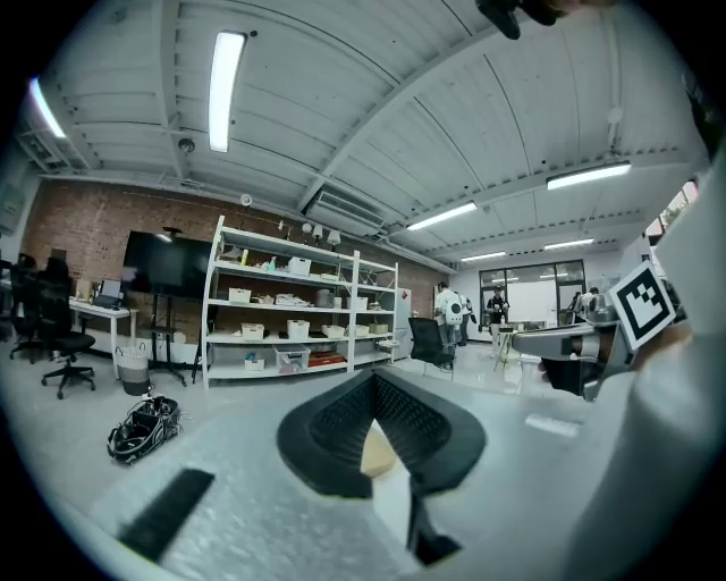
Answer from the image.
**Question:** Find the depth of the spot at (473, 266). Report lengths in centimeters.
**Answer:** The depth is 629.5 cm.

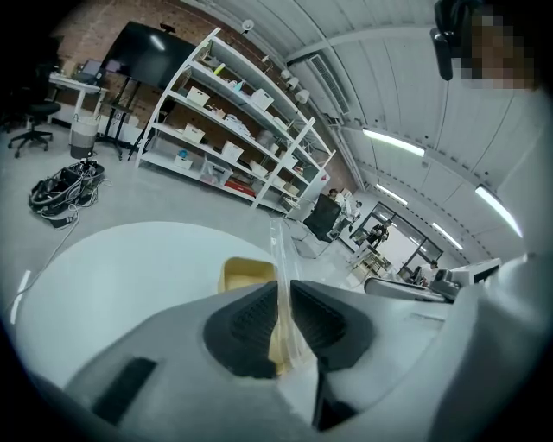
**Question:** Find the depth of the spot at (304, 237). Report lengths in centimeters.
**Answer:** The depth is 286.4 cm.

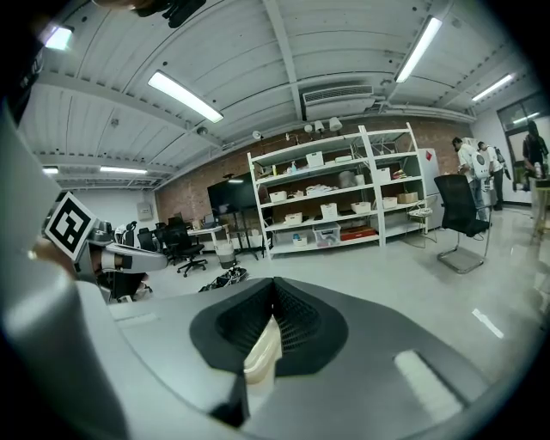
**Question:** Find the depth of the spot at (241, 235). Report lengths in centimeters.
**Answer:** The depth is 322.1 cm.

